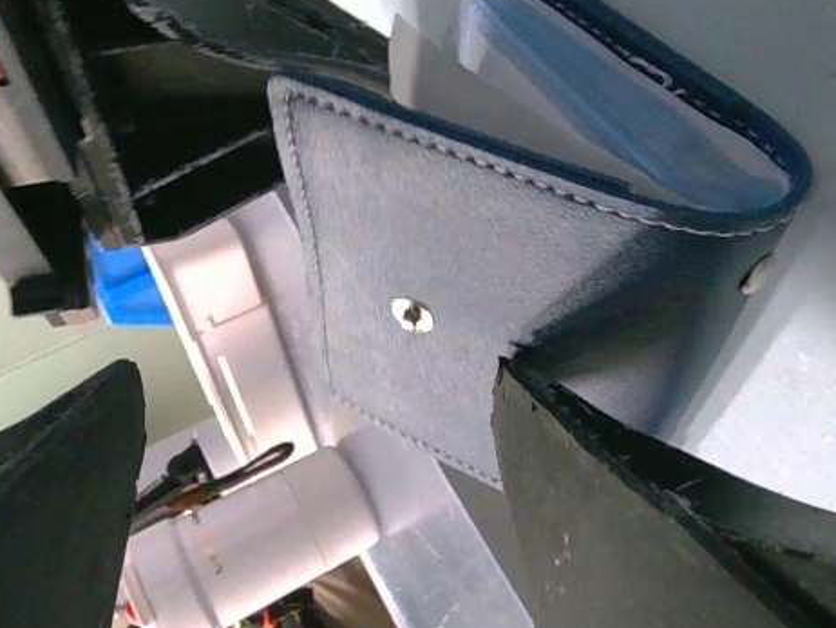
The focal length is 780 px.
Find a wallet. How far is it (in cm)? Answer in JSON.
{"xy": [547, 196], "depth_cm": 11.1}
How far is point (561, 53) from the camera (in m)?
0.131
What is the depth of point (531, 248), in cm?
11.9
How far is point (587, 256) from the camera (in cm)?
11.5
